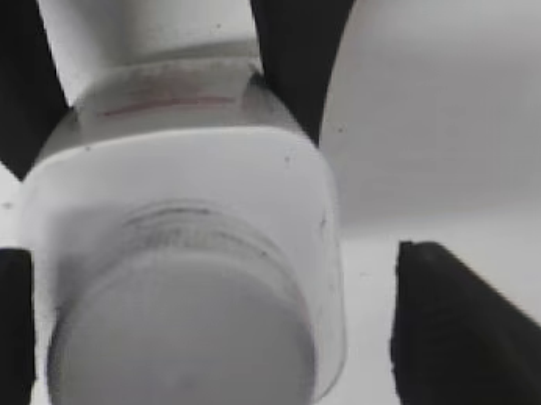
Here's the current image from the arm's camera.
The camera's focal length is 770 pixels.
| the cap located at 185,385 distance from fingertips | 0.017 m. |
